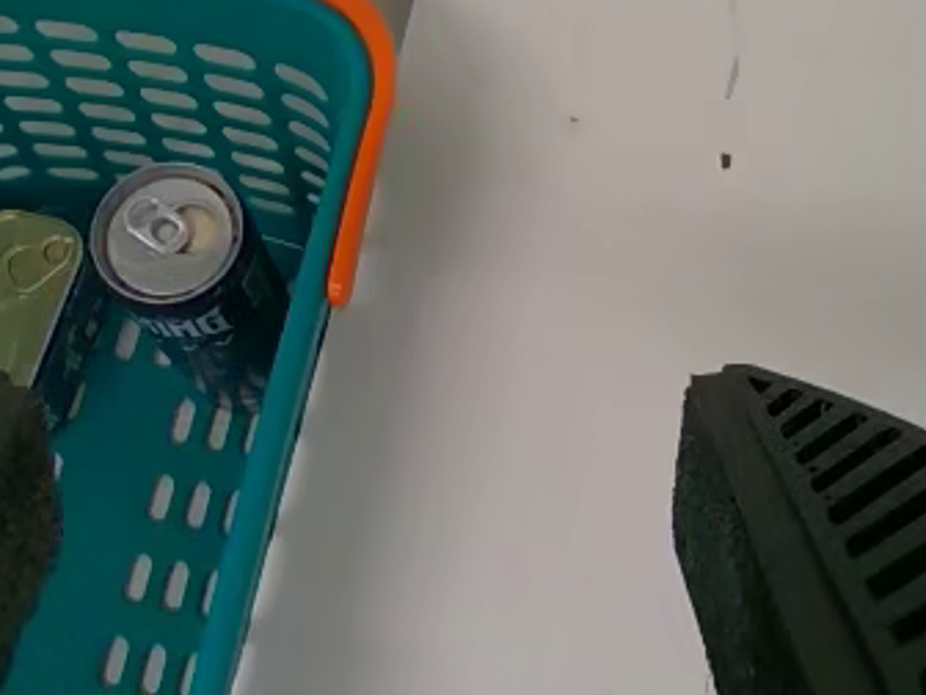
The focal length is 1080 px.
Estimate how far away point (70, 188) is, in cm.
53.6
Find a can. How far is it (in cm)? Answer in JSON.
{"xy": [177, 249], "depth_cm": 37.6}
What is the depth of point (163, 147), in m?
0.50
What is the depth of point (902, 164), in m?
0.39
